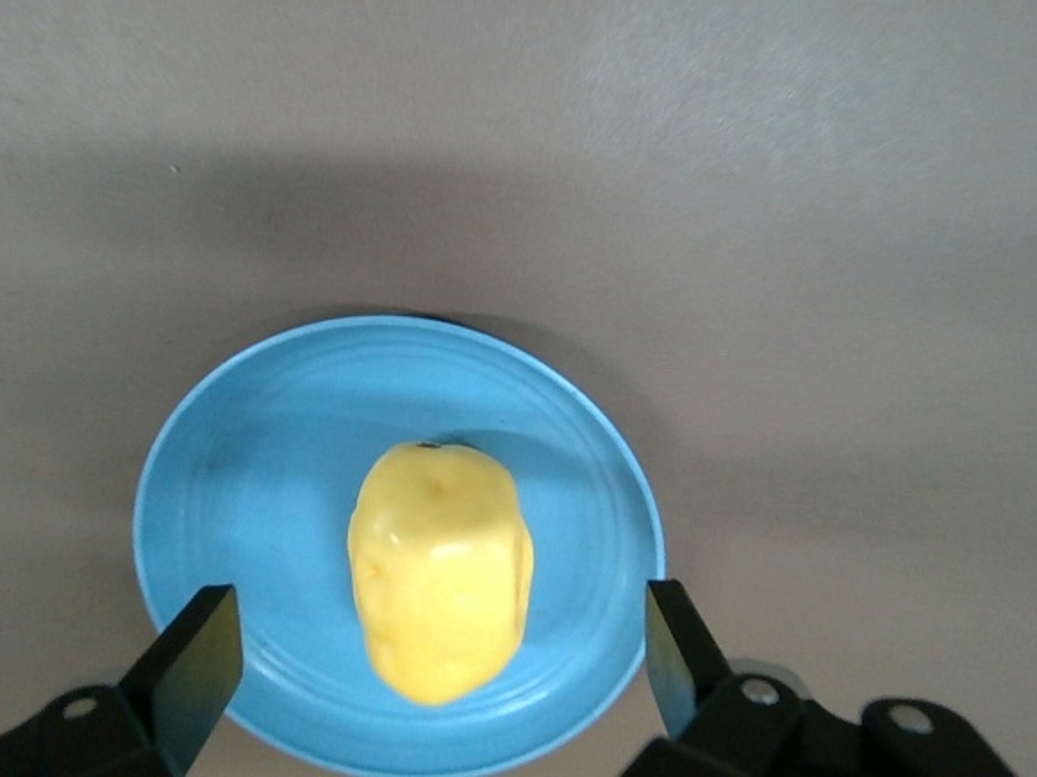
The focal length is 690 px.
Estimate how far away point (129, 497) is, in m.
0.28
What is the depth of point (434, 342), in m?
0.24
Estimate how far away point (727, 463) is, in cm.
25.7
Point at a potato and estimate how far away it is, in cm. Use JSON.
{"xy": [441, 572], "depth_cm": 22.3}
